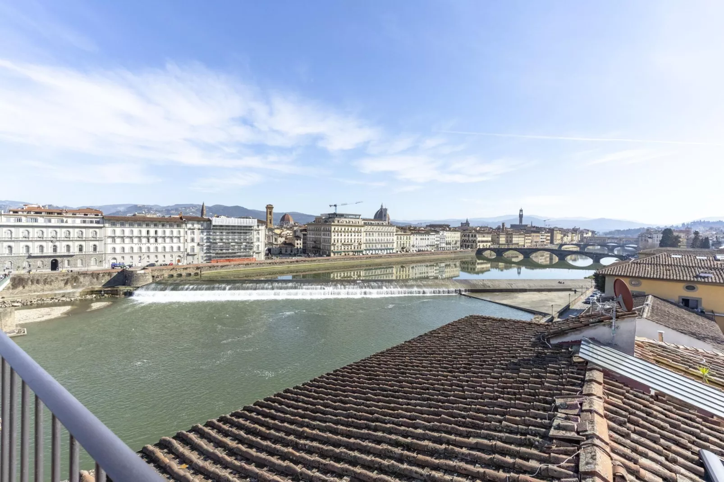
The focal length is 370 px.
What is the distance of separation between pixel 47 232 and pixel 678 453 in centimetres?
5152

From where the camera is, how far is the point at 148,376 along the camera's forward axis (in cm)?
1480

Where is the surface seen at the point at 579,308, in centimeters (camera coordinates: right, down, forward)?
(1549, 480, 2612)

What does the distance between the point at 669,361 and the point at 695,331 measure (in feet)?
18.2

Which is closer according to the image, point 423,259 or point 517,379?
point 517,379

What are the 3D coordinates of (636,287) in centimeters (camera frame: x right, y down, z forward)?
(1183, 199, 1579)

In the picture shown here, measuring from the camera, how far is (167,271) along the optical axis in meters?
41.2

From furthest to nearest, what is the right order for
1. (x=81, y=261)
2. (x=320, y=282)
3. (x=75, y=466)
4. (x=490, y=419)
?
1. (x=81, y=261)
2. (x=320, y=282)
3. (x=490, y=419)
4. (x=75, y=466)

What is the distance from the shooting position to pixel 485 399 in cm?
492

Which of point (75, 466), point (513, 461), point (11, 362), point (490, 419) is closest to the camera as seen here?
point (75, 466)

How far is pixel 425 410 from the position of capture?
4.90 m

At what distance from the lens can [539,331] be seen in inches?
343

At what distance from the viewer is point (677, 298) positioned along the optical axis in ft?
48.6

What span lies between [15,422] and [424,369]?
6.51 meters

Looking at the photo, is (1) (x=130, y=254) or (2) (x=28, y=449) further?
(1) (x=130, y=254)

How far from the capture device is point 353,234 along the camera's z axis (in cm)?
7650

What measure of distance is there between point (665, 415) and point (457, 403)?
7.77 ft

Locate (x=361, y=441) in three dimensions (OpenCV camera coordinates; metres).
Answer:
(0.00, 2.37, 4.34)

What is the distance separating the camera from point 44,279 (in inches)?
1273

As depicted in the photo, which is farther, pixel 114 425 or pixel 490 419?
pixel 114 425

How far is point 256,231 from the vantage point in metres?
58.7

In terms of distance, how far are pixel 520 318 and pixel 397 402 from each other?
77.2 ft

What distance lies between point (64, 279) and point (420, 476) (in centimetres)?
4062
